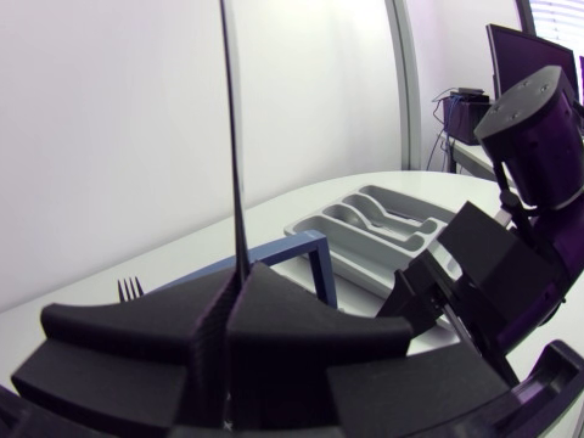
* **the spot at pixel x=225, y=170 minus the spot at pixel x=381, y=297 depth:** 0.30 m
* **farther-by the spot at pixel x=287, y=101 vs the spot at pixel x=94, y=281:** 0.27 m
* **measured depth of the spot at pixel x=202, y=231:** 0.68 m
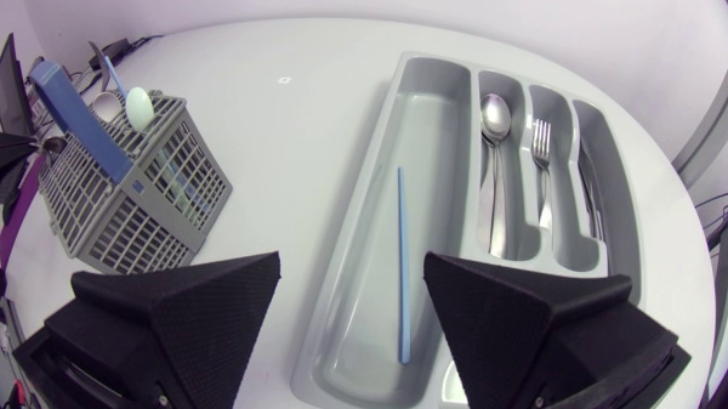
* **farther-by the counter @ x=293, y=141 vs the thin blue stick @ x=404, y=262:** 0.08 m
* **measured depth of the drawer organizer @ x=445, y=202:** 0.25 m
